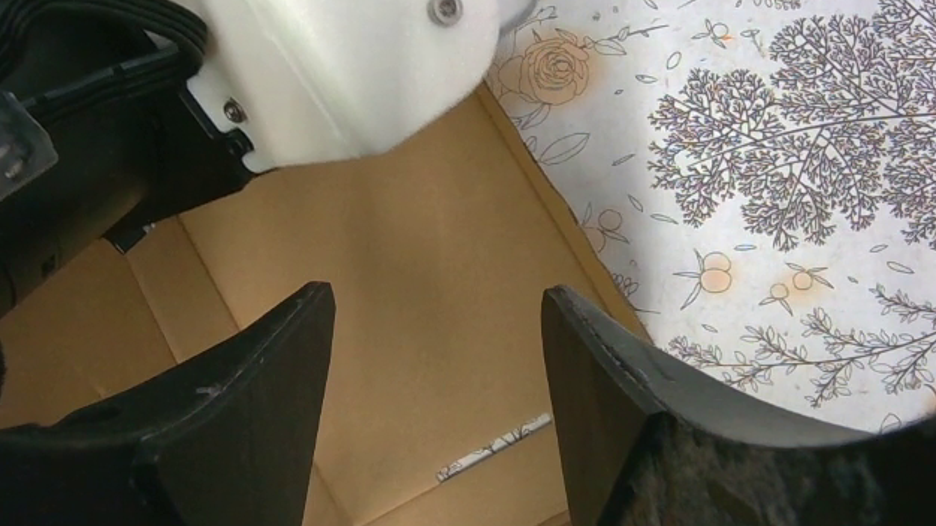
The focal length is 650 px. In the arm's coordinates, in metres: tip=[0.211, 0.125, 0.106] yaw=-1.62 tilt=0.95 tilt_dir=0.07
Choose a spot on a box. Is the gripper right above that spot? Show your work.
Box: pixel (435, 229)
Going straight down, the gripper lands at: (483, 284)
Error right in the image ≈ -0.019 m
Error up in the image ≈ 0.021 m
Image right, in the arm's axes = (cos(yaw), sin(yaw)) = (cos(-1.62), sin(-1.62)) = (-0.049, -0.999)
Image up, in the arm's axes = (-sin(yaw), cos(yaw)) = (0.999, -0.049)
Move = error right · image right + error up · image up = -0.019 · (-0.049, -0.999) + 0.021 · (0.999, -0.049) = (0.022, 0.018) m
Goal = tip + move = (0.211, 0.125) + (0.022, 0.018) = (0.233, 0.143) m
Distance to move = √(0.022² + 0.018²) = 0.028 m
Lined up (within 0.02 m)? 0.028 ≥ 0.02, so no
